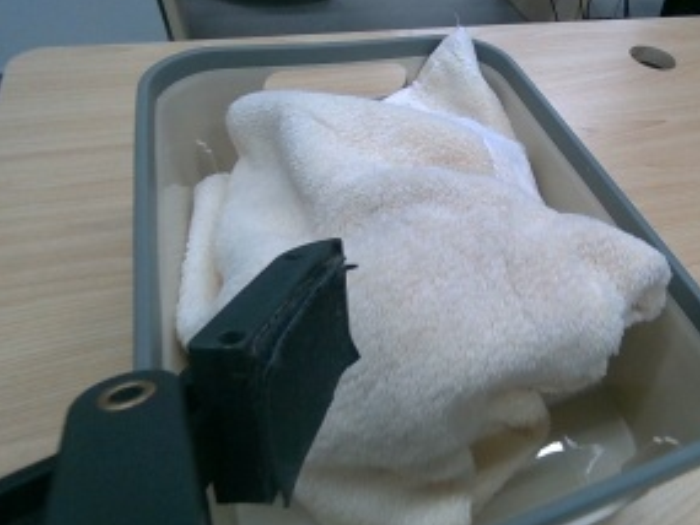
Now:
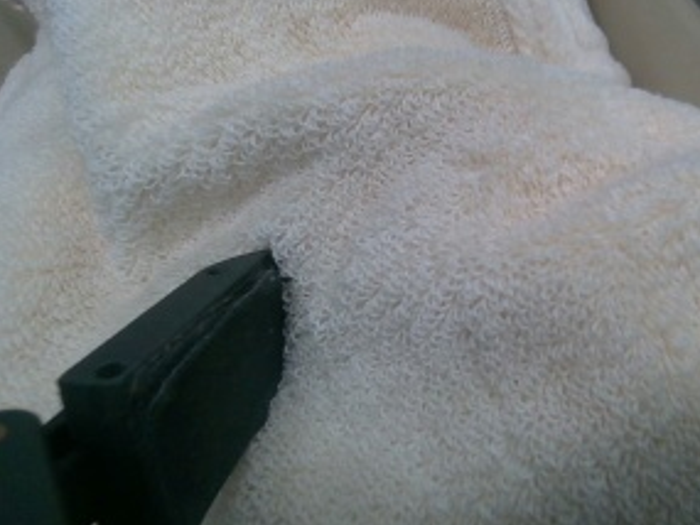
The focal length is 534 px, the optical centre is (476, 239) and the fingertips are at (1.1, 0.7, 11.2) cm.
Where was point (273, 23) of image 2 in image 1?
[388, 160]
